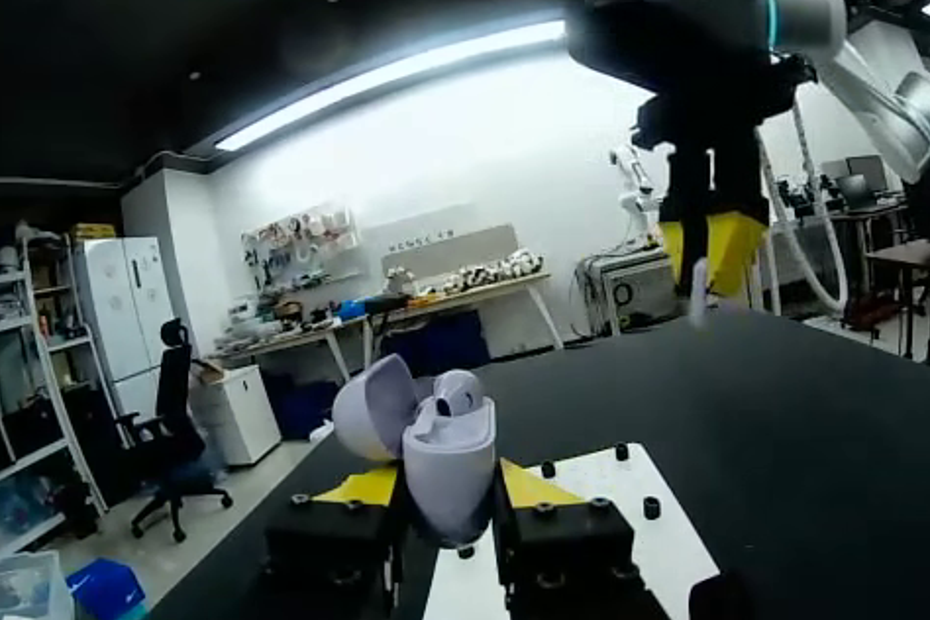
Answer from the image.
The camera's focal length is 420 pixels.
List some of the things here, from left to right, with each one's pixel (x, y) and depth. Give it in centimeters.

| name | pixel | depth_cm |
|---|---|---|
| white refrigerator | [122, 283] | 242.0 |
| black office chair | [167, 448] | 176.2 |
| white cabinet | [234, 414] | 232.5 |
| white workbench | [328, 336] | 281.2 |
| white wireless earbud | [456, 393] | 11.9 |
| white workbench | [528, 283] | 268.8 |

